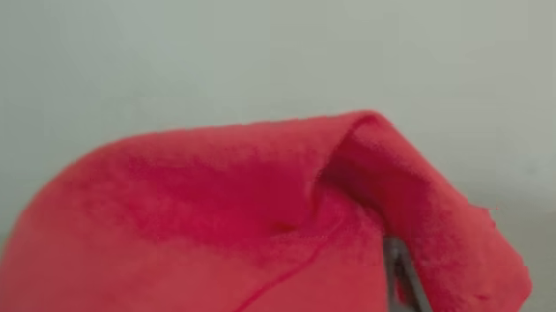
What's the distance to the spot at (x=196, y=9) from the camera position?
0.481 meters
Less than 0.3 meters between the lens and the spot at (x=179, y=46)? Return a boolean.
False
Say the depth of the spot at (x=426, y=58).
0.526 meters
